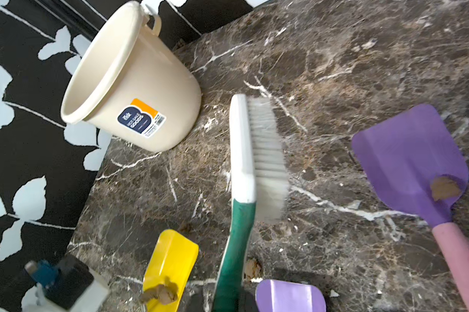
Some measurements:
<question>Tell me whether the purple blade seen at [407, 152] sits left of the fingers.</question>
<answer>nope</answer>
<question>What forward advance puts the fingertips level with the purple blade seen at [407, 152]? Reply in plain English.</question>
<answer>I'd say 0.153 m.</answer>
